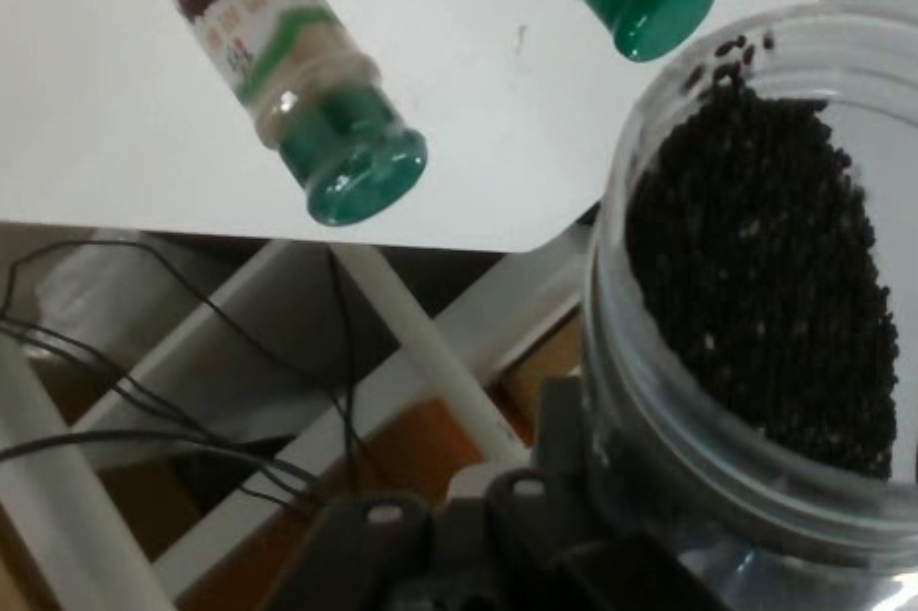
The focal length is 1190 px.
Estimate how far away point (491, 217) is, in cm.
70.7
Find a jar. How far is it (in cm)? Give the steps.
Pixel: (264, 24)
Endpoints: (223, 77), (330, 6)
Span in pixels = sqrt((330 - 223)^2 + (77 - 6)^2) = 128 px
Real span: about 3.5 cm
Distance = focal length * real span / span in pixels = 1190 * 3.5 / 128 = 32.5 cm
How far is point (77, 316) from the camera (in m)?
1.501
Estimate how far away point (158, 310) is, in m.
1.497
